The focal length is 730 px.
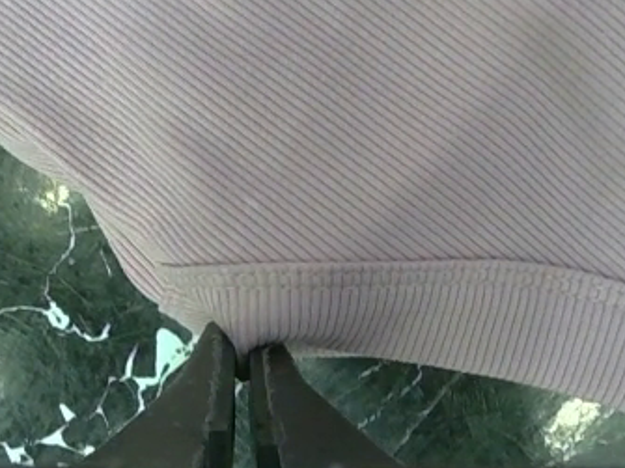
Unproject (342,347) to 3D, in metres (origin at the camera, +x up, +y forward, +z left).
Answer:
(-0.023, 0.146, -0.006)

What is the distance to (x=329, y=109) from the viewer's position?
134 mm

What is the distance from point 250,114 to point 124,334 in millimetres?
61

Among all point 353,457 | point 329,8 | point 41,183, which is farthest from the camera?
point 41,183

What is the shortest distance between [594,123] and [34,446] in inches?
5.70

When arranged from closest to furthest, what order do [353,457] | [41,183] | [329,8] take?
[353,457] → [329,8] → [41,183]

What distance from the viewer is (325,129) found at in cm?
13.5

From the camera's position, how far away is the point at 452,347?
14.7 cm

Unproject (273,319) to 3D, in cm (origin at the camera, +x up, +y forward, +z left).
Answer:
(-1.7, 14.2, 0.8)

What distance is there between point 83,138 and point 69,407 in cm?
6.9

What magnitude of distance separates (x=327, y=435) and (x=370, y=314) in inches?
2.23

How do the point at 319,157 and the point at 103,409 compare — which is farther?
the point at 103,409

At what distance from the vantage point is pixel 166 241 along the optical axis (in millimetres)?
141

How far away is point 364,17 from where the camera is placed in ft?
0.423

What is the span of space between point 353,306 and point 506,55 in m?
0.054

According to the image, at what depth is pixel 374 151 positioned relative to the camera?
5.30 inches

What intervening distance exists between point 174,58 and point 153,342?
0.209 ft

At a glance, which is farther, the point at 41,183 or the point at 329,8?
the point at 41,183

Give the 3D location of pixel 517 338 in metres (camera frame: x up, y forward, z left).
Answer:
(-0.020, 0.145, -0.039)

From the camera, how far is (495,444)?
15.8 cm

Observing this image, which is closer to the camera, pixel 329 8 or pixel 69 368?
pixel 329 8

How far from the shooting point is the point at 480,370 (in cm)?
14.7

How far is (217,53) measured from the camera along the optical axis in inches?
5.20
